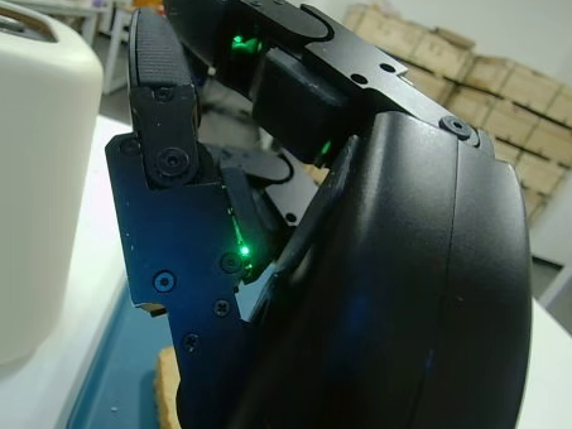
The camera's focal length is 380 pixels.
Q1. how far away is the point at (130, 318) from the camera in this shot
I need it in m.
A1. ~0.251 m

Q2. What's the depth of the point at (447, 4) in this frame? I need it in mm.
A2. ~2934 mm

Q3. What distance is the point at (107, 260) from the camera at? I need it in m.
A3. ~0.295 m

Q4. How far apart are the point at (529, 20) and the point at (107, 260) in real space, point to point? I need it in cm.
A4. ~366.5 cm

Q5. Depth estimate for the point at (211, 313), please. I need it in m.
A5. ~0.074 m

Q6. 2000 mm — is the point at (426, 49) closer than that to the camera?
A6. No

